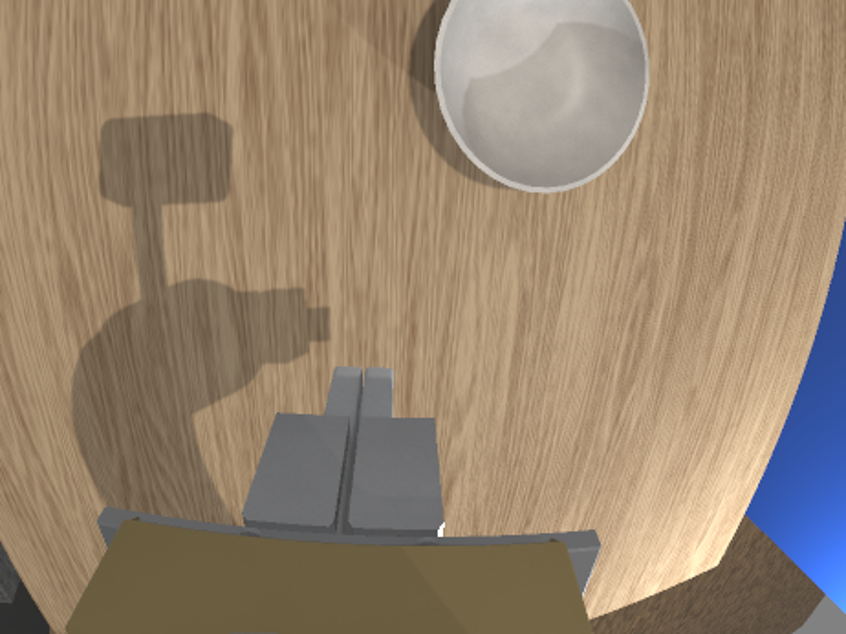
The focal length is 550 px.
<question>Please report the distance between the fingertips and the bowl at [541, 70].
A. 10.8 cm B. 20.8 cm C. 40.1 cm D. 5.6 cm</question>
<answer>B</answer>
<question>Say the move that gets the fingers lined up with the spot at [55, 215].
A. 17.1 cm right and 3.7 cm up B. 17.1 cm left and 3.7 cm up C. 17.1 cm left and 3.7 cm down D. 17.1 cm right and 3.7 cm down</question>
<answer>B</answer>
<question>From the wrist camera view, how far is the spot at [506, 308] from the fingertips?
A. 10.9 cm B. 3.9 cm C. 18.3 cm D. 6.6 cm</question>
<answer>C</answer>
